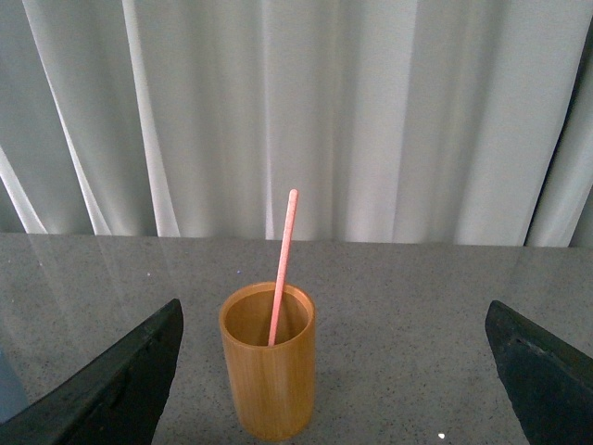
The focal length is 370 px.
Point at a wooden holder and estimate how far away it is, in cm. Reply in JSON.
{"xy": [272, 377], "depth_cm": 29.7}
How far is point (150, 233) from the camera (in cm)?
69.7
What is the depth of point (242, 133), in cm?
59.5
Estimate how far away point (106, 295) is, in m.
0.540
